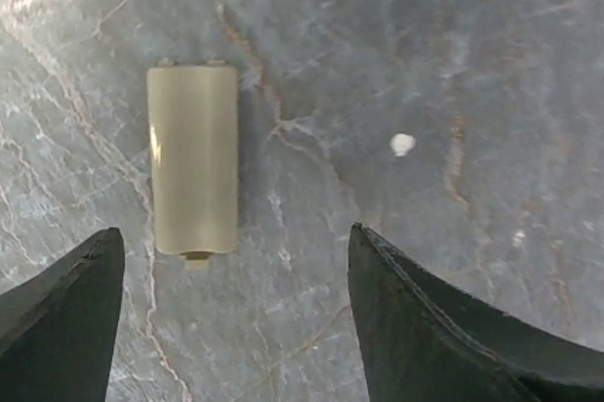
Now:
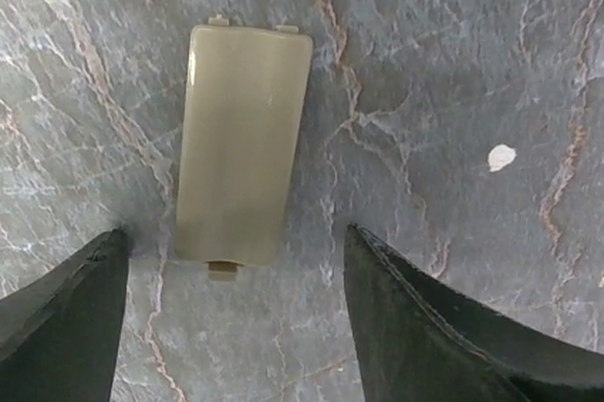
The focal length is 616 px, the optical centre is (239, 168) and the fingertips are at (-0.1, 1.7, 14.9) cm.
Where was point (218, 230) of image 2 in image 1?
[185, 225]
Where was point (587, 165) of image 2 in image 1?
[473, 142]
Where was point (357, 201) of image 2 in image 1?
[297, 192]
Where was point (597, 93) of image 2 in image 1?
[463, 84]
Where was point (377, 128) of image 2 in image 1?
[300, 131]
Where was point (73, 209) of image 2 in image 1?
[75, 224]
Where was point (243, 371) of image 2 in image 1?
[233, 357]
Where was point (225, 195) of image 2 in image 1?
[187, 196]
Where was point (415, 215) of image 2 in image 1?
[346, 200]
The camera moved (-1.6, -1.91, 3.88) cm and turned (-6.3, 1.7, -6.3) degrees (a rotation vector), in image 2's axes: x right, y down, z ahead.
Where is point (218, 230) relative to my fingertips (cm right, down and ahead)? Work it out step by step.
Same point in image 1: (185, 225)
Lens distortion: small
With the camera's turn undone = (185, 225) rotated by (6.3, -1.7, 6.3) degrees = (165, 150)
Shift in y = 150 - 230 = -80 px
Pixels from centre = 150 - 168 = -18 px
Depth = (focal length * move down - pixels from centre * move ahead) / shift = (616 * (-1.91) - (-18) * 3.88) / (-80) = (-1176.56 - (-69.84)) / (-80) = -1106.72 / (-80) = 13.8 cm
Right of the camera = (x - centre x) * depth / focal length = (218 - 239) * 13.8 / 616 = -0.5 cm
Down from the camera = (y - centre y) * depth / focal length = (230 - 168) * 13.8 / 616 = 1.4 cm
From the fingertips = (right, down, depth) - fingertips = (-0.5, 1.4, 13.8) - (-0.1, 1.7, 14.9) = (-0.4, -0.3, -1.1) cm
Between the fingers? maybe
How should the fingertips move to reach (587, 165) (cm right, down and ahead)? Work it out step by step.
Same point in image 1: (473, 142)
Lens distortion: small
With the camera's turn undone = (473, 142) rotated by (6.3, -1.7, 6.3) degrees = (459, 99)
Shift in x = 459 - 587 = -128 px
Pixels from centre = 459 - 239 = 220 px
Depth = (focal length * move right - pixels from centre * move ahead) / shift = (616 * (-1.6) - 220 * 3.88) / (-128) = (-985.6 - 853.6) / (-128) = -1839.2 / (-128) = 14.4 cm
Right of the camera = (x - centre x) * depth / focal length = (587 - 239) * 14.4 / 616 = 8.1 cm
Down from the camera = (y - centre y) * depth / focal length = (165 - 168) * 14.4 / 616 = -0.1 cm
From the fingertips = (right, down, depth) - fingertips = (8.1, -0.1, 14.4) - (-0.1, 1.7, 14.9) = (8.2, -1.8, -0.5) cm
Between the fingers? no
